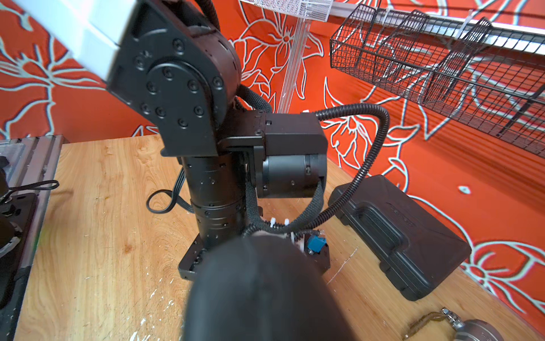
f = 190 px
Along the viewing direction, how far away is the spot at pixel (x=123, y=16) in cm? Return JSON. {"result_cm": 9.6}
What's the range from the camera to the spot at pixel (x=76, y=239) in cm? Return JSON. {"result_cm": 32.1}
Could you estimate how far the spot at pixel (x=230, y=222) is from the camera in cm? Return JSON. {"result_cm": 18.5}
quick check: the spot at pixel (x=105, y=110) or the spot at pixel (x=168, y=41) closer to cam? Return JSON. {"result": "spot at pixel (x=168, y=41)"}
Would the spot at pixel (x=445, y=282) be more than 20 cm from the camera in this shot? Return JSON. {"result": true}
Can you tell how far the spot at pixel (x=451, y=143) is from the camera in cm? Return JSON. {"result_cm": 42.9}
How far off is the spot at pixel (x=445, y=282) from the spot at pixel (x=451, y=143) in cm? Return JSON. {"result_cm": 27.8}
